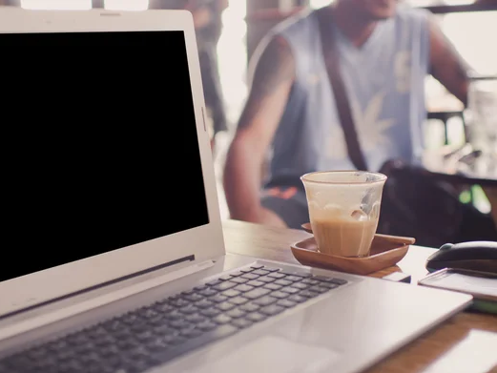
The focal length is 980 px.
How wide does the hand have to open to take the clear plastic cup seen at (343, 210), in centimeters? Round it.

My estimate is 8 cm.

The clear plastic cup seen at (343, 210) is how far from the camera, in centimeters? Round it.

The depth is 96 cm.

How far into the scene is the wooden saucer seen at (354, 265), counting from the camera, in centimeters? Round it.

93 cm or so.

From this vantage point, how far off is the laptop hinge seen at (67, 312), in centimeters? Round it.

82 cm from the camera.

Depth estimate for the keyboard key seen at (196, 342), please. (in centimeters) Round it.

It's roughly 75 cm from the lens.

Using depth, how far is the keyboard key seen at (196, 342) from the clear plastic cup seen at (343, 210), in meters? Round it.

Roughly 0.28 m in a straight line.

